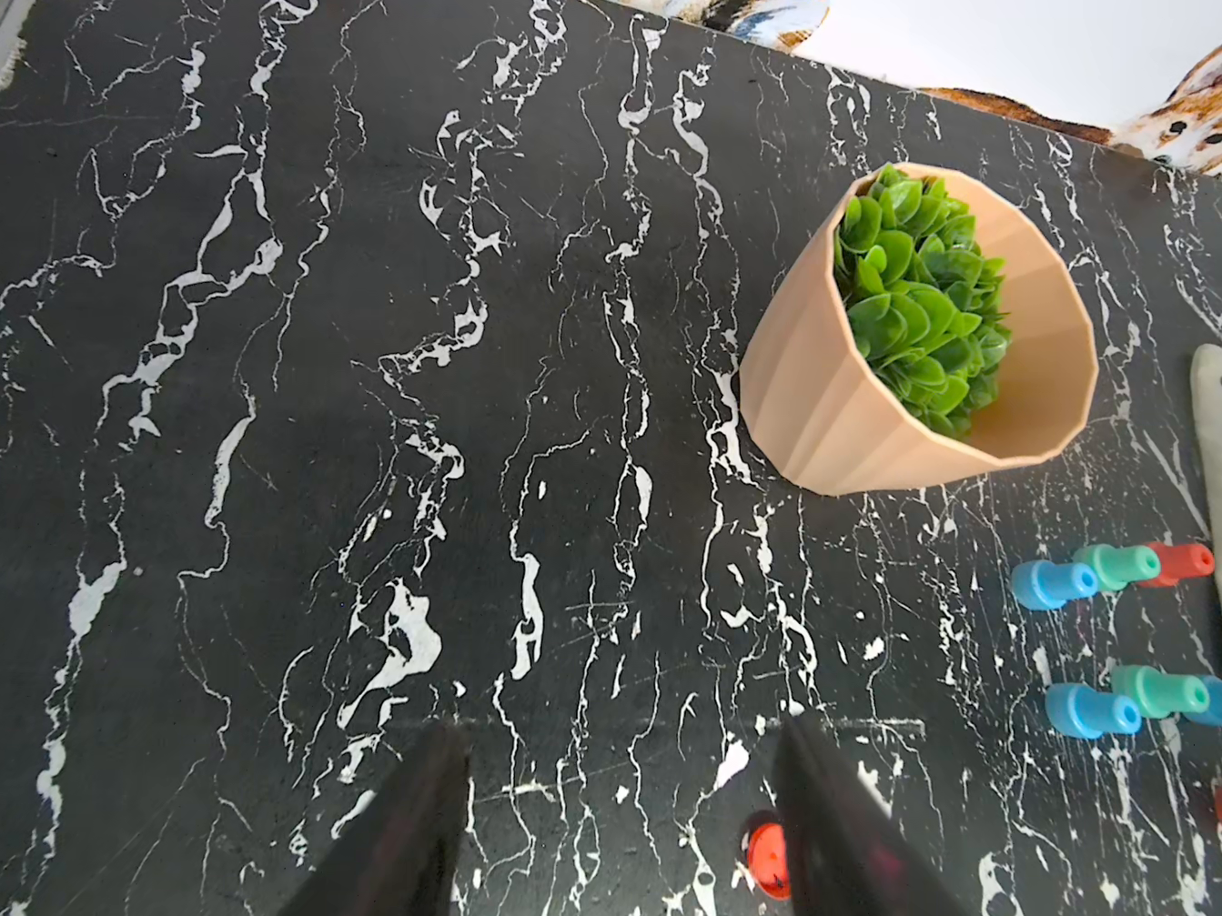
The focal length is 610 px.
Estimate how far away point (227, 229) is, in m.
0.31
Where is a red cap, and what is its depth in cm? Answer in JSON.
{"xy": [1184, 560], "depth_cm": 36.4}
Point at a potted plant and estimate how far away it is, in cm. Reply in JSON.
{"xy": [916, 375], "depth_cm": 25.2}
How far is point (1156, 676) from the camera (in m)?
0.34
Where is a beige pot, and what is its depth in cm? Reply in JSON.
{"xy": [832, 427], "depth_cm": 26.8}
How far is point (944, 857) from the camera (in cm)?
29.9
